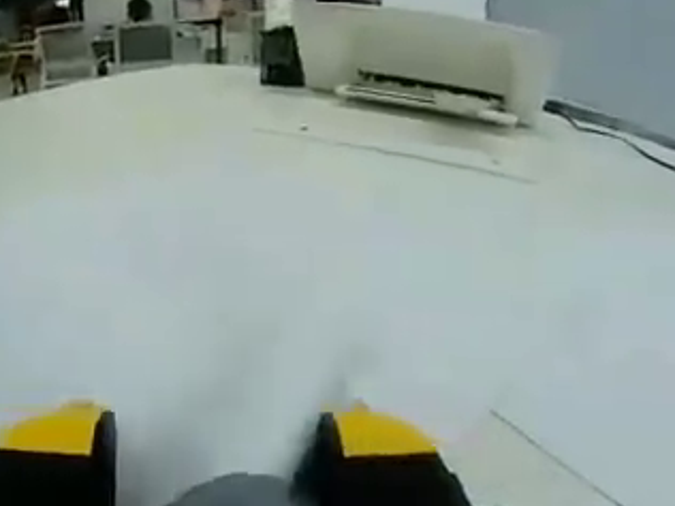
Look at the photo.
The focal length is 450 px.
| depth of the spot at pixel (240, 90) | 67.4 cm. |
| the spot at pixel (24, 253) depth | 18.5 cm. |
| the spot at pixel (374, 103) camera distance | 66.8 cm. |
| Distance (the spot at pixel (374, 103), the spot at pixel (7, 235)) | 57.3 cm. |
| depth to the spot at pixel (7, 235) | 19.8 cm. |
| the spot at pixel (54, 259) camera range | 18.5 cm. |
| the spot at pixel (124, 208) depth (from camera) | 24.7 cm. |
